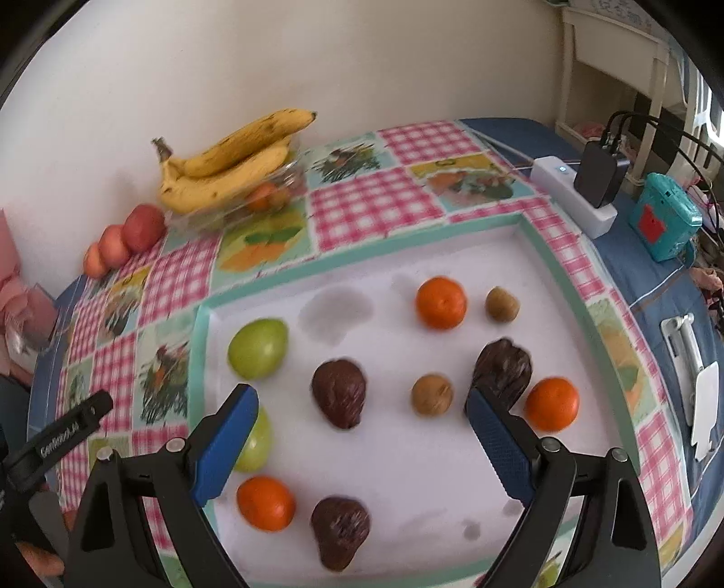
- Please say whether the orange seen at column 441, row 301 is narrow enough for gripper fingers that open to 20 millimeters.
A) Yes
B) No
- B)
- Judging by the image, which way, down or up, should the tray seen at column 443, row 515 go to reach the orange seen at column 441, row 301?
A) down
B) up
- B)
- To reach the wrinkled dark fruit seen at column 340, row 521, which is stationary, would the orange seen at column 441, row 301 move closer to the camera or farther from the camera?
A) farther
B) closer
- B)
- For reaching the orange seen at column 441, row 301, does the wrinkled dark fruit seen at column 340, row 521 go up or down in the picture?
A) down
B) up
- B)
